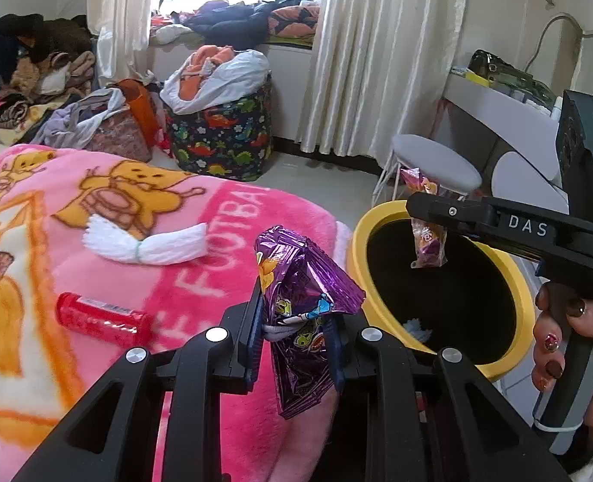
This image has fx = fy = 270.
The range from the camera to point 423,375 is 67 mm.
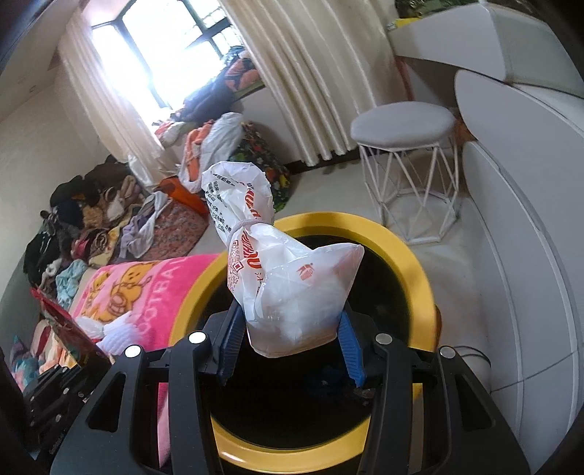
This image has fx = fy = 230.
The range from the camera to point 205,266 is 354 mm.
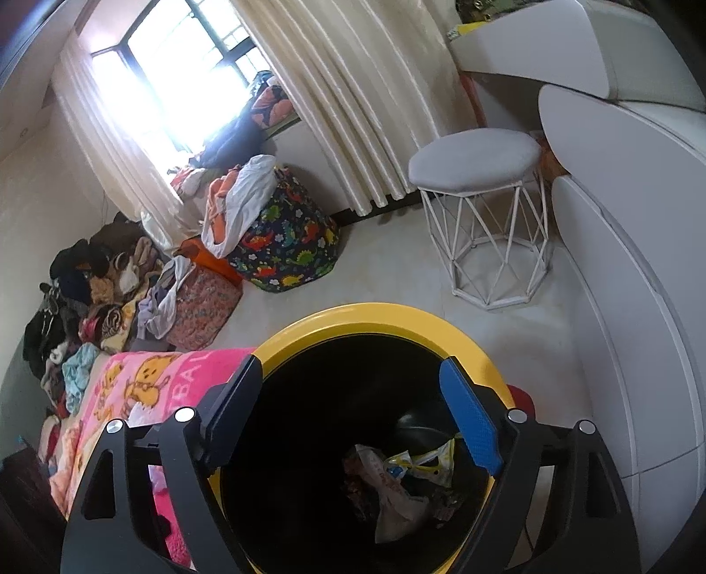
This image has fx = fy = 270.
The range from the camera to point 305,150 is 1182 mm.
